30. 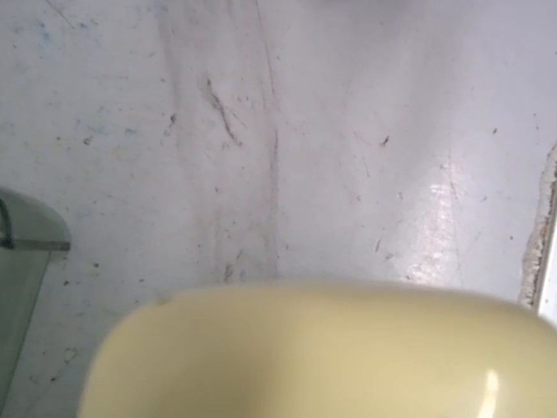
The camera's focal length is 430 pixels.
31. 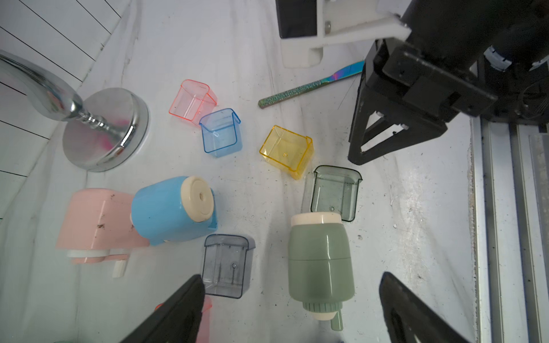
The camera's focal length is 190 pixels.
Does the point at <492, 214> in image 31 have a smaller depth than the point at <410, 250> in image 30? no
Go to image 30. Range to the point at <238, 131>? approx. 12cm
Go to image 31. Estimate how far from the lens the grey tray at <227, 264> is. approx. 24cm
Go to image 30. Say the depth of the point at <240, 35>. approx. 13cm
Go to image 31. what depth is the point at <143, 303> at approx. 24cm
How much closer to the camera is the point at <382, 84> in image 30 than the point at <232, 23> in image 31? 25cm
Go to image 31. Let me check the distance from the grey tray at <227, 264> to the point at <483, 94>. approx. 27cm
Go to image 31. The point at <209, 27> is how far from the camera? approx. 38cm
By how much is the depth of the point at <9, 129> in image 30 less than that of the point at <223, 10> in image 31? 27cm
